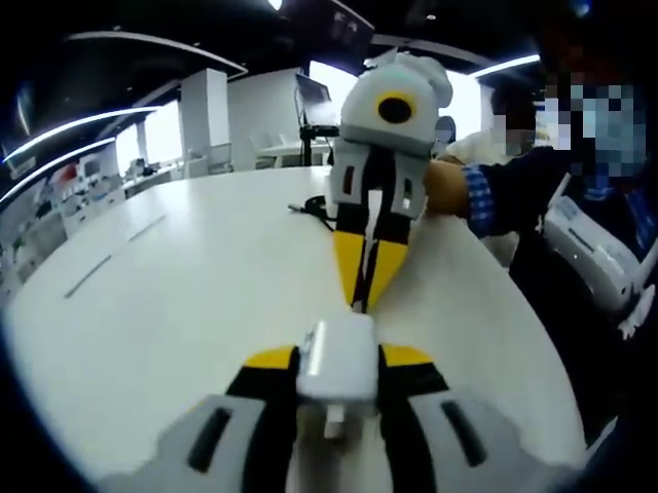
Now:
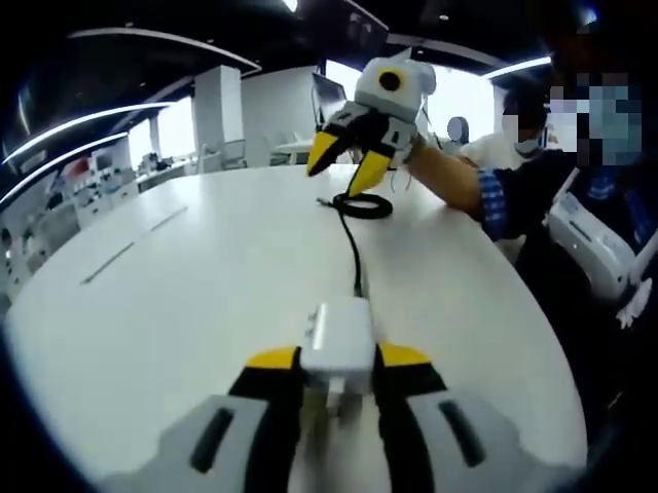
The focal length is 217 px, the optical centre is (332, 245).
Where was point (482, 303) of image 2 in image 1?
[478, 315]
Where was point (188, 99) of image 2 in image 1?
[175, 103]
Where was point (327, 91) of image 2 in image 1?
[311, 93]
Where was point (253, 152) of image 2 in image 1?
[239, 156]
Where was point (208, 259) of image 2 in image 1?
[185, 273]
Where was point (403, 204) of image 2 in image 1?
hidden
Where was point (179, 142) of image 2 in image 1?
[166, 146]
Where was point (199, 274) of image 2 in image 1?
[176, 290]
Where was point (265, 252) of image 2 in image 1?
[243, 264]
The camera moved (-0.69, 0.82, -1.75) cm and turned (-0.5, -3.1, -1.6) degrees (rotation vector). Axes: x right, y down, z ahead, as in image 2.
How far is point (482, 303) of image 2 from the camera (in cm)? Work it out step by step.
In image 1: (478, 315)
Lens distortion: too large to triangulate
Depth ≈ 15.0 cm
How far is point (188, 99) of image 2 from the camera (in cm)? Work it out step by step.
In image 1: (175, 103)
Lens distortion: too large to triangulate
Depth ≈ 385.2 cm
